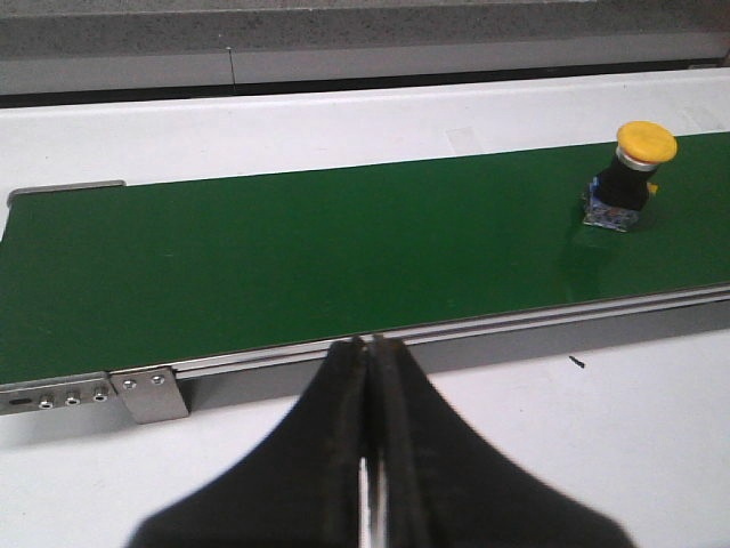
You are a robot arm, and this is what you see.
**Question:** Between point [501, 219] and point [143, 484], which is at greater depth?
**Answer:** Point [501, 219].

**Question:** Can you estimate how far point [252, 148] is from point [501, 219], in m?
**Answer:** 0.256 m.

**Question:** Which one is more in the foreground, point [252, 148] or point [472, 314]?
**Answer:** Point [472, 314].

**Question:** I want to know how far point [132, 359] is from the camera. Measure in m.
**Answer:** 0.321 m.

